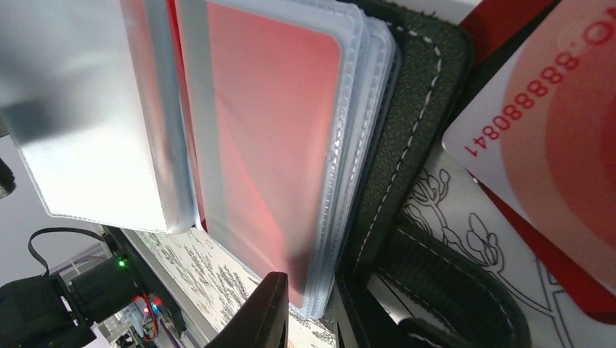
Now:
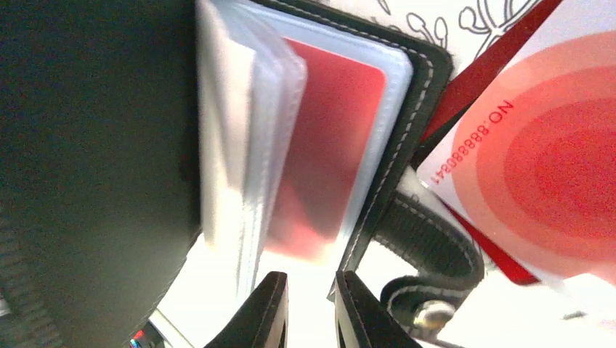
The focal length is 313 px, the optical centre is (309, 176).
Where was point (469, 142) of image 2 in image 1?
[537, 86]
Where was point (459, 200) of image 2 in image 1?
[510, 185]
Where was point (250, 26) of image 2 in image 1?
out of view
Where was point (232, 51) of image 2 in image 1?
out of view
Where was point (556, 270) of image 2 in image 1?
out of view
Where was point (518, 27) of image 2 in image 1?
out of view
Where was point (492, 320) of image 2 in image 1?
out of view
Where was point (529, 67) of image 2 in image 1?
out of view
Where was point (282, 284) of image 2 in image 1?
on the gripper
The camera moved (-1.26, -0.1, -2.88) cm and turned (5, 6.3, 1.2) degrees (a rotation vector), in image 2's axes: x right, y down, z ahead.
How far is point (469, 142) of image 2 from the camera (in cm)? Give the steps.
In image 1: (537, 86)
Lens distortion: small
Corrected for the turn = (537, 86) rotated by (-5, -6.3, -1.2) degrees = (483, 116)
Disparity in y = 116 − 142 = -26 px
Pixels from centre = 116 − 176 = -60 px
Depth = (focal length × move down − pixels from centre × move ahead) / disparity = (313 × (-0.1) − (-60) × (-2.88)) / (-26) = (-31.3 − 172.8) / (-26) = -204.1 / (-26) = 7.8 cm
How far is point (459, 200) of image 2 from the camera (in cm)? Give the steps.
In image 1: (510, 185)
Lens distortion: small
Corrected for the turn = (510, 185) rotated by (-5, -6.3, -1.2) degrees = (466, 207)
Disparity in x = 466 − 459 = 7 px, too small to triangulate
Depth by eye ≈ 8.4 cm
